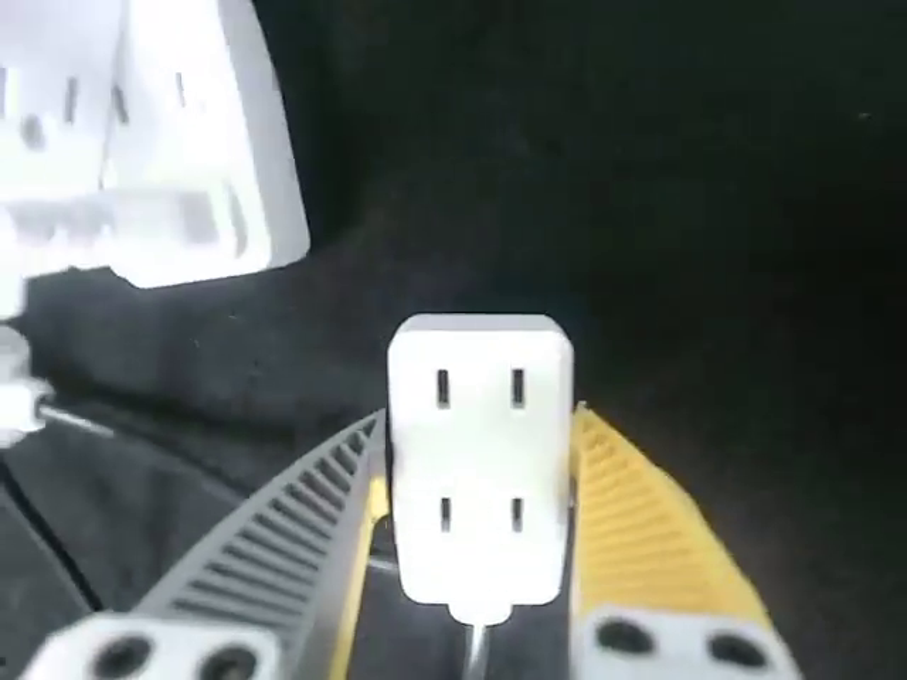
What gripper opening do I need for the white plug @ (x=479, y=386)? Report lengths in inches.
Looks like 1.1 in.
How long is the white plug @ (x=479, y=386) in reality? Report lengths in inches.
Best guess, 2.1 in.
